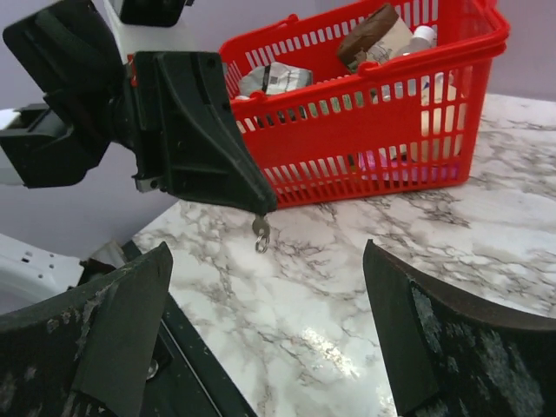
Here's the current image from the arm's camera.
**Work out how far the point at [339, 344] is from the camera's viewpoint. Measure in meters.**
It's about 0.430 meters away.

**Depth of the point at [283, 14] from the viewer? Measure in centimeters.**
The camera is 81.5 centimeters from the point at [283, 14].

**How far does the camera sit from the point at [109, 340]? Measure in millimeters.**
Roughly 96 millimeters from the viewpoint.

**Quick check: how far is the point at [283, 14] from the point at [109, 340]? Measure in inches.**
About 34.7 inches, straight-line.

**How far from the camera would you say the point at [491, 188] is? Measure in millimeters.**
About 516 millimeters.

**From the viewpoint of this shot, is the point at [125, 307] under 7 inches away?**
Yep.

